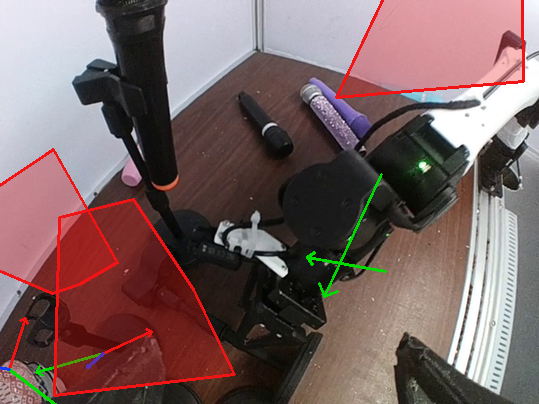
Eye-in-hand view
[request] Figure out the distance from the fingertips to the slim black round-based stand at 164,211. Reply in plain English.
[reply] About 12.5 inches.
